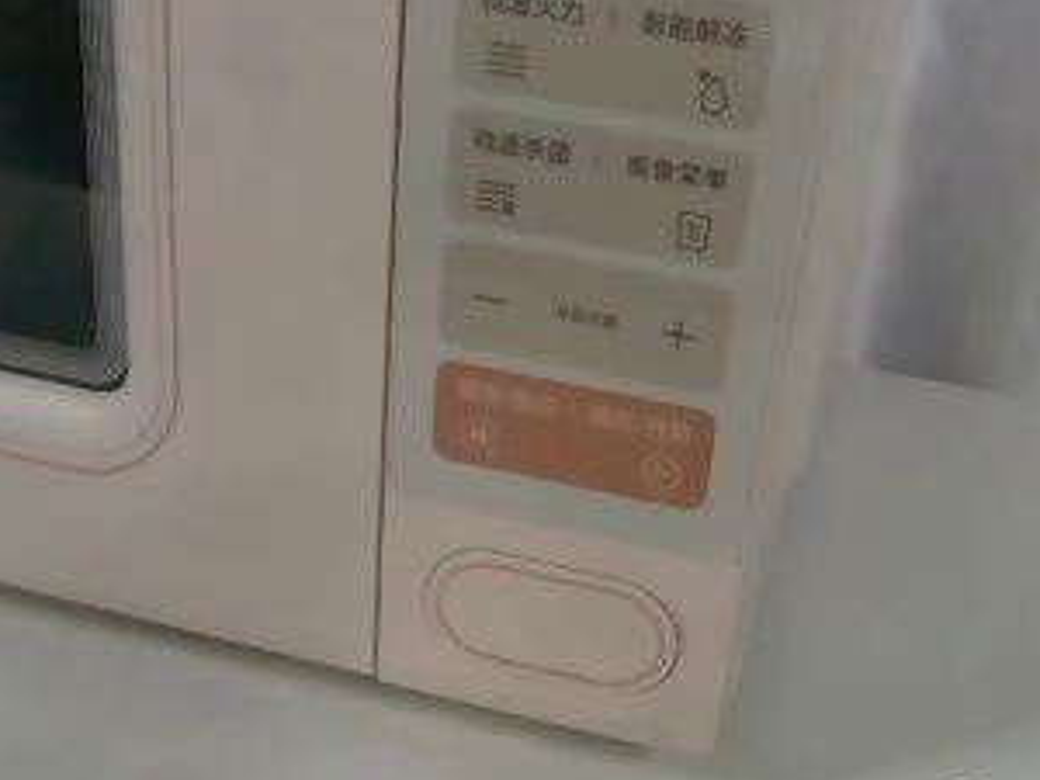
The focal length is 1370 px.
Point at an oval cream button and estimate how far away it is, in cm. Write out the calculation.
Location: (559, 618)
Edge pixels: (429, 592), (679, 651)
Apparent span = √((679 − 429)² + (651 − 592)²) = 257 px
True span ≈ 5.7 cm
Depth = focal length × true span ÷ apparent span = 1370 × 5.7 ÷ 257 = 30.4 cm
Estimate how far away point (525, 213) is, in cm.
26.6
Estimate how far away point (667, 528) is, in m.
0.29
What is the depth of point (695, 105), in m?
0.25
